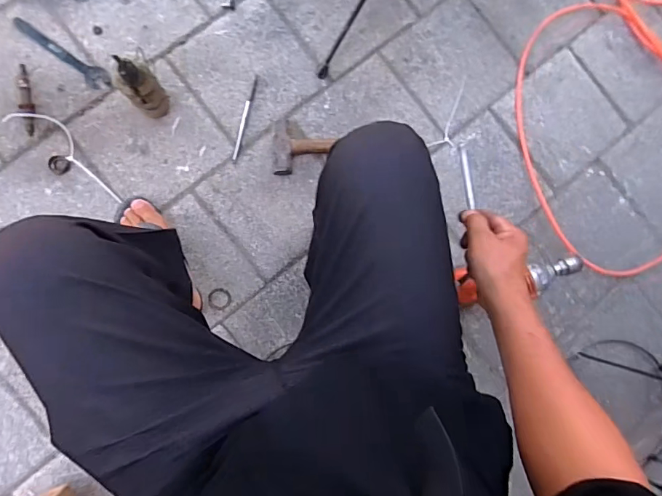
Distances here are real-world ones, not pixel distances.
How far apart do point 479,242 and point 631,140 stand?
73.6 centimetres

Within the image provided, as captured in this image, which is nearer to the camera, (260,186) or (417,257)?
(417,257)

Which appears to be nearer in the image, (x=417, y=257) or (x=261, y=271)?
(x=417, y=257)

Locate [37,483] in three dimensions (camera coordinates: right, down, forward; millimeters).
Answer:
(-553, 443, 834)

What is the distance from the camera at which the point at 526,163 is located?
3.226 feet

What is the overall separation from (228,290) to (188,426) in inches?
19.46

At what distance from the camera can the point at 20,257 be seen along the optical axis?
0.405 meters

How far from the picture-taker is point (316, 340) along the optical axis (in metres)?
0.498

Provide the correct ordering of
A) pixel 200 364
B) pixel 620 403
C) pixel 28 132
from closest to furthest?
1. pixel 200 364
2. pixel 28 132
3. pixel 620 403

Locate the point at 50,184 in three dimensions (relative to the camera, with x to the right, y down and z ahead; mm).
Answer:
(-549, -125, 867)

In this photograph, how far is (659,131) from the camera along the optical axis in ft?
3.327

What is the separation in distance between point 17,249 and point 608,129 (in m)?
1.135

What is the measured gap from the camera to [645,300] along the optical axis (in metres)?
1.006

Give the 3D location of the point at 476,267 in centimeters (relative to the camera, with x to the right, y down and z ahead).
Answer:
(17.7, 2.3, 53.8)

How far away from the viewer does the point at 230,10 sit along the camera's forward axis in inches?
36.50

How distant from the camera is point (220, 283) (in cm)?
90.6

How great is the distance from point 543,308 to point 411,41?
0.661 m

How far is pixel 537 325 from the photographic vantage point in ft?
1.603

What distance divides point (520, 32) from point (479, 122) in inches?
8.94

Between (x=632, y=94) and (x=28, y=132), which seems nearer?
(x=28, y=132)

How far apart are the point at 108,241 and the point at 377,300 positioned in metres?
0.279

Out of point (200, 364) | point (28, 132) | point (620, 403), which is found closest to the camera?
point (200, 364)

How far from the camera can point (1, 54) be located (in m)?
0.861
